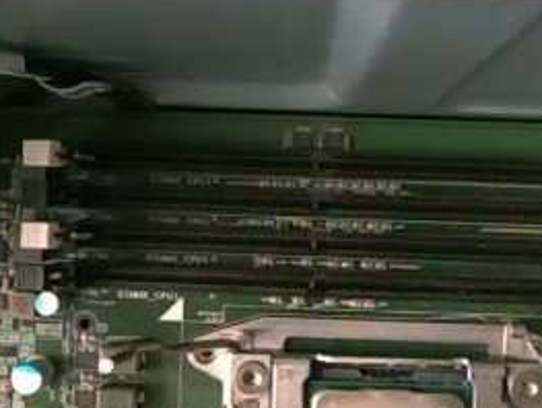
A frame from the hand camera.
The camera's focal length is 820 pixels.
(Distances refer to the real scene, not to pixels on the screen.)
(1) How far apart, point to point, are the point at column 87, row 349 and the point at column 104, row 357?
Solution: The 3D distance between the point at column 87, row 349 and the point at column 104, row 357 comes to 9 mm.
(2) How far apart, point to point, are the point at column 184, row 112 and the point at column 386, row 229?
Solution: The 3D distance between the point at column 184, row 112 and the point at column 386, row 229 comes to 61 mm.
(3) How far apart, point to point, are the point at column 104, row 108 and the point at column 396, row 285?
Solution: The 3D distance between the point at column 104, row 108 and the point at column 396, row 285 comes to 90 mm.
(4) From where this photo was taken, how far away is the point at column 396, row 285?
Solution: The distance from the camera to the point at column 396, row 285 comes out to 211 mm.
